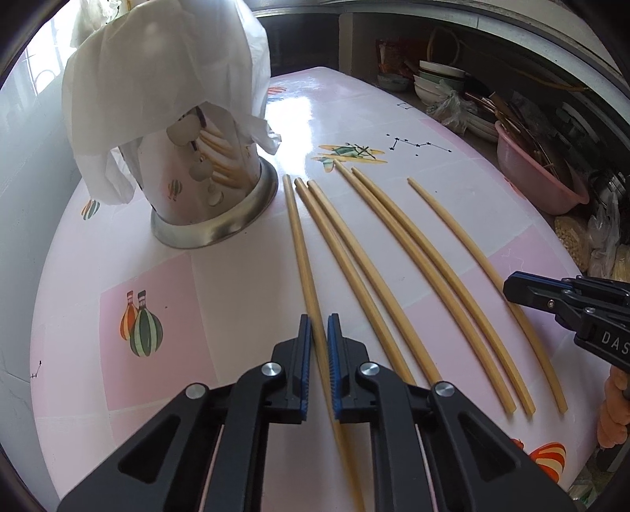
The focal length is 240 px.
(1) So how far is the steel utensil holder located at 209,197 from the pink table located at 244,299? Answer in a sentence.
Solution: It's about 7.2 cm.
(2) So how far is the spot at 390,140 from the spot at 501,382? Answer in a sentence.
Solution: It's about 24.8 cm.
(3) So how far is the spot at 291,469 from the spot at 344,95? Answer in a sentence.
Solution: It's about 44.6 cm.
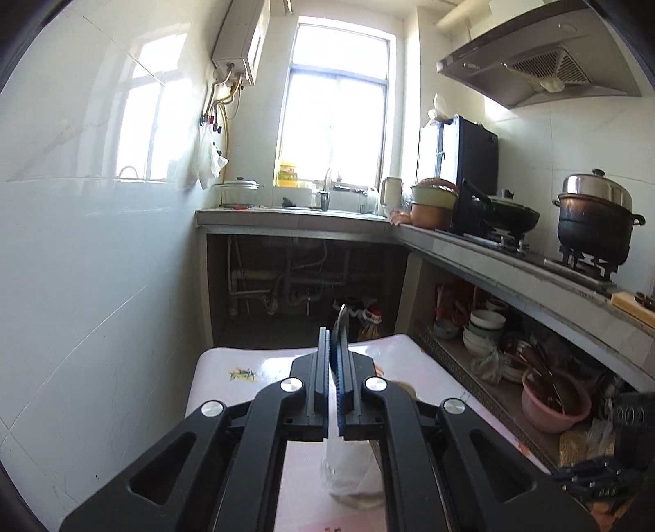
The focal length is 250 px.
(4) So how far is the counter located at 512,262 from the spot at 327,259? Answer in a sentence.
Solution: It's about 111.5 cm.
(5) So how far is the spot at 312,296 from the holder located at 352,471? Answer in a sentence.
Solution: It's about 138.6 cm.
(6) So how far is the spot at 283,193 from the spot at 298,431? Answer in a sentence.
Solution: It's about 164.5 cm.
